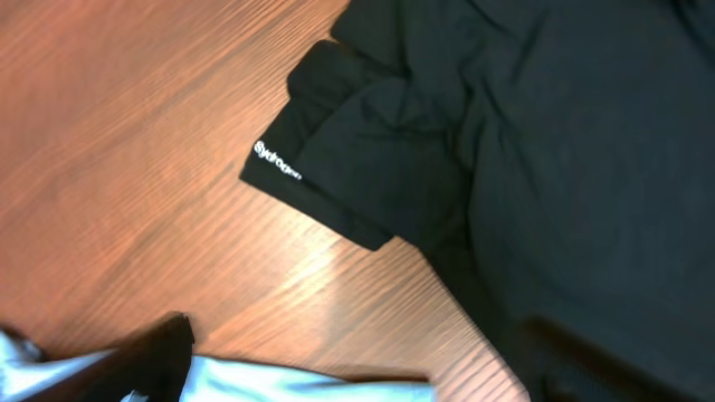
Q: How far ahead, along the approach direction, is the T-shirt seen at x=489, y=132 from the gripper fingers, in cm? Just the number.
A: 27
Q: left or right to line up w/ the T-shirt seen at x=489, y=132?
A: right
